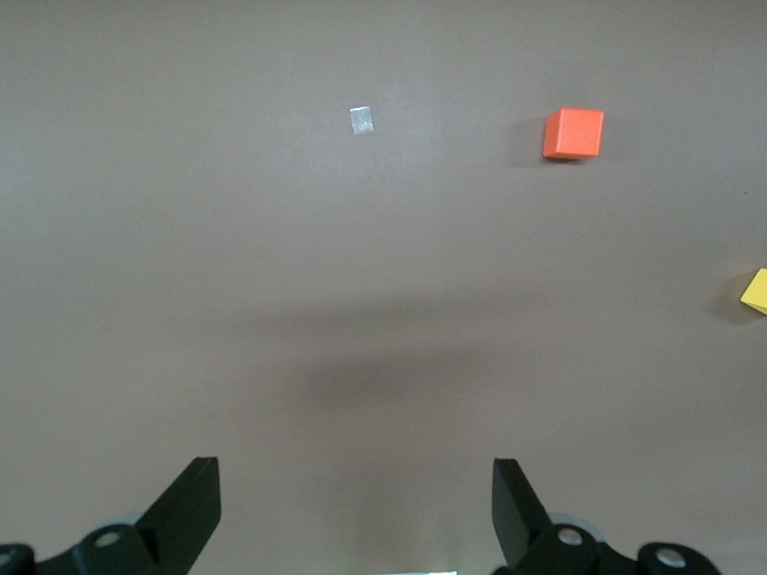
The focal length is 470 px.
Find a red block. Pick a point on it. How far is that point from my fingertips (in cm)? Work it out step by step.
Where the fingertips would meet: at (358, 468), depth: about 16.4 cm
Red block: at (573, 128), depth: about 51.6 cm
Ahead = object depth - fingertip depth = 51.6 - 16.4 = 35.2 cm
Right of the fingertips: about 21.8 cm
Down from the fingertips: about -24.5 cm
Distance = sqrt(ahead^2 + right^2 + down^2) = sqrt(35.2^2 + 21.8^2 + (-24.5)^2) = 48.1 cm
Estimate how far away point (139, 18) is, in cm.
53.2
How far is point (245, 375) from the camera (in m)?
0.622
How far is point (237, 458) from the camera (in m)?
0.647
